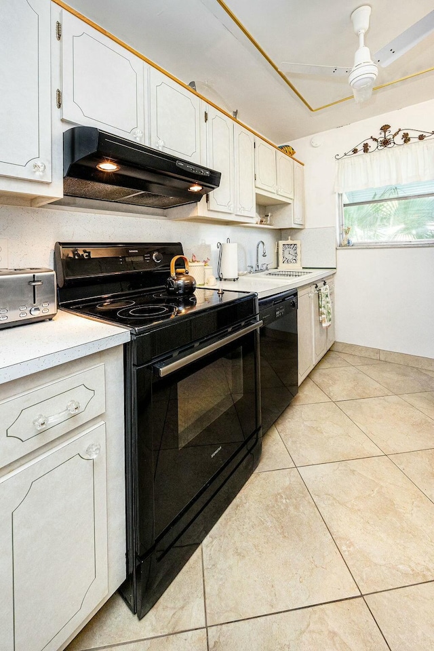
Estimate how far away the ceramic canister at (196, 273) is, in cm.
216.4
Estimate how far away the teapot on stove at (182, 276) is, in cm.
154.1
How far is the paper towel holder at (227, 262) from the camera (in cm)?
257.4
